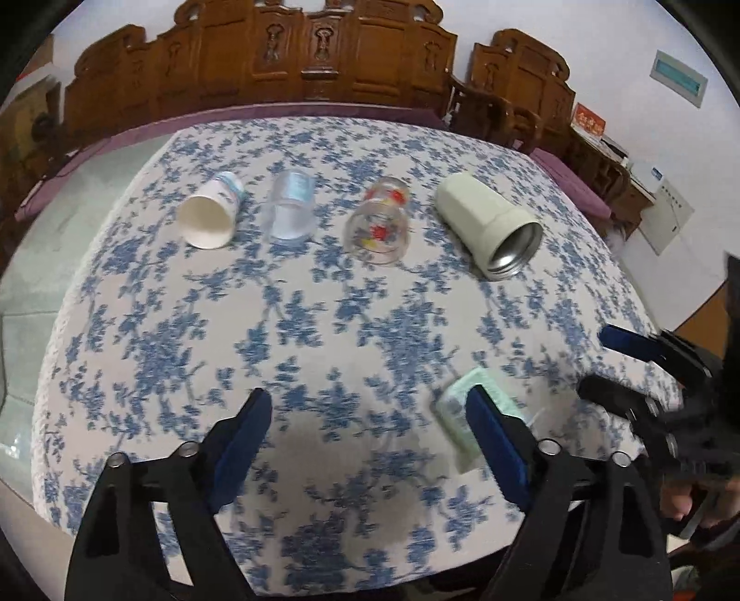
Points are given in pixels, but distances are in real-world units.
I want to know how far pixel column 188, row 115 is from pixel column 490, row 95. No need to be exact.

123 cm

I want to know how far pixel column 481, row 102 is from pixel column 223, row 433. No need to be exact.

113 cm

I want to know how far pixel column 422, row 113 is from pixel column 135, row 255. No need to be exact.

124 cm

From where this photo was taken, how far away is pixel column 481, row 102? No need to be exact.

75 cm

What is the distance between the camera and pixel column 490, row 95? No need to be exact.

69 cm

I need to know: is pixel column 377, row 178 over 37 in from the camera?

no

